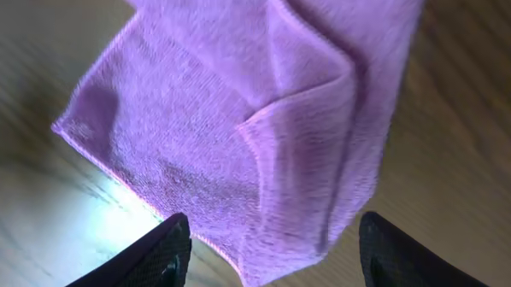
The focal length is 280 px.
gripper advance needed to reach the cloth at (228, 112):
9.6 cm
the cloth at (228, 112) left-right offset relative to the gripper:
left by 2.8 cm
